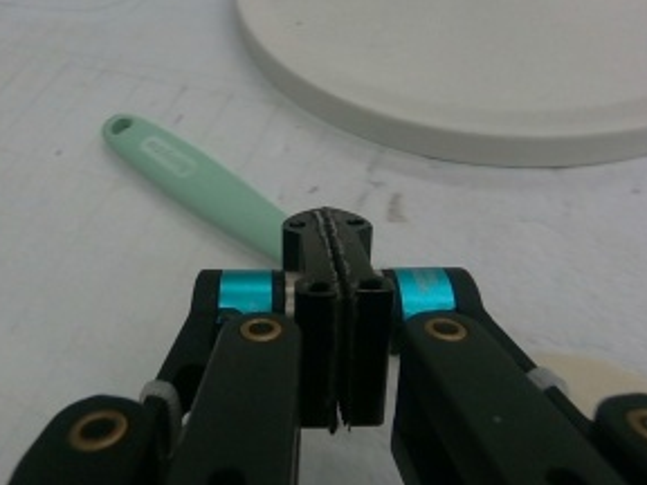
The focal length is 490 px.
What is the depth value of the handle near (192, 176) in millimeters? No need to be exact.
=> 148 millimeters
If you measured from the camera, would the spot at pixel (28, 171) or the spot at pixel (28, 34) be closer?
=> The spot at pixel (28, 171)
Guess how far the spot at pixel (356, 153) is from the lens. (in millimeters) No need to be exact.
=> 157 millimeters
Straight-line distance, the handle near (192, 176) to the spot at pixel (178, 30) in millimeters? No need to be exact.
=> 89 millimeters
